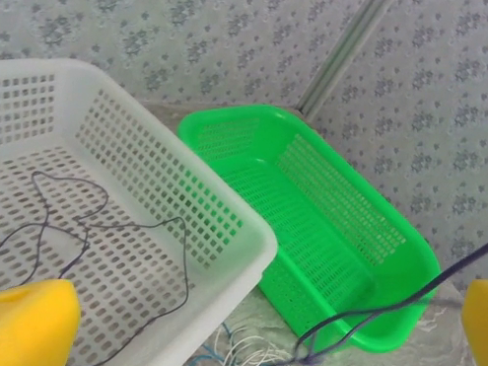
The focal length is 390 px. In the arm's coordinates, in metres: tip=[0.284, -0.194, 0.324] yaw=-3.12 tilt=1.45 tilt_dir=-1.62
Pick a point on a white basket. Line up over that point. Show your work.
White basket: at (240, 245)
Spot straight below the gripper: below the image
Gap right in the image ~ 0.081 m
Gap up in the image ~ 0.243 m
Image right, in the arm's axes = (cos(yaw), sin(yaw)) = (cos(-3.12), sin(-3.12)) = (-1.000, -0.022)
Image up, in the arm's axes = (-sin(yaw), cos(yaw)) = (0.022, -1.000)
Move = gap right * image right + gap up * image up = 0.081 * (-1.000, -0.022) + 0.243 * (0.022, -1.000) = (-0.076, -0.245) m
Target = tip + move = (0.284, -0.194) + (-0.076, -0.245) = (0.208, -0.439) m
Distance to move = sqrt((-0.076)**2 + (-0.245)**2) = 0.257 m
Lined up before moving (within 0.02 m)? 0.257 >= 0.02, so no
